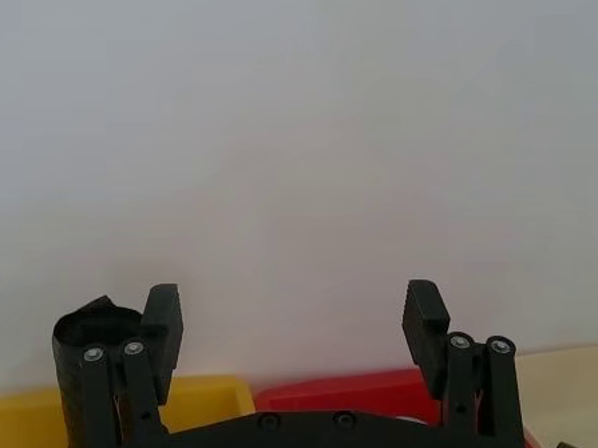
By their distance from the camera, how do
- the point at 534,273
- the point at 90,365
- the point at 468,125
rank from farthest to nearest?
the point at 534,273
the point at 468,125
the point at 90,365

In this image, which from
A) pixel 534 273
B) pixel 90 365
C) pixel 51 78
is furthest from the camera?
pixel 534 273

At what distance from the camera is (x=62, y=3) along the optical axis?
0.869 ft

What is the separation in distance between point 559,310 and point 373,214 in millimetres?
213

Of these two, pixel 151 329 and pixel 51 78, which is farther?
pixel 51 78

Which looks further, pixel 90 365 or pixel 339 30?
pixel 339 30

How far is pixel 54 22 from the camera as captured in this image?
0.27m

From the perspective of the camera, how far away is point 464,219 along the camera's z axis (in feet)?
1.24

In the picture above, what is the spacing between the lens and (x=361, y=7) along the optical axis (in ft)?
0.99

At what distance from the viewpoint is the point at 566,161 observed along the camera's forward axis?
38.5 centimetres

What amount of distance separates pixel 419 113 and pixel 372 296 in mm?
129

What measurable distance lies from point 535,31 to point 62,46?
0.28 metres

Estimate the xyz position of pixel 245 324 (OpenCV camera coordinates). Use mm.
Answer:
(-37, 69, 356)

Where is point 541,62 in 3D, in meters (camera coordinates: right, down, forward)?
(0.154, -0.103, 0.346)

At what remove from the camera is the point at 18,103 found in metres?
0.28

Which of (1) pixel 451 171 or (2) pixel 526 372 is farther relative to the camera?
(2) pixel 526 372

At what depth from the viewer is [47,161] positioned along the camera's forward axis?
292mm

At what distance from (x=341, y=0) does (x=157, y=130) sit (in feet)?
0.41

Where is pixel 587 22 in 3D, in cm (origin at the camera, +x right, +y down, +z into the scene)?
(18.1, -12.6, 34.2)

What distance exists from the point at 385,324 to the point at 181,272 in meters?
0.16

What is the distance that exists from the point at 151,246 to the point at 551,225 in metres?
0.29

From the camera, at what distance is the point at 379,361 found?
1.326 ft

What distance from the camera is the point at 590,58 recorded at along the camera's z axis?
35.4 cm
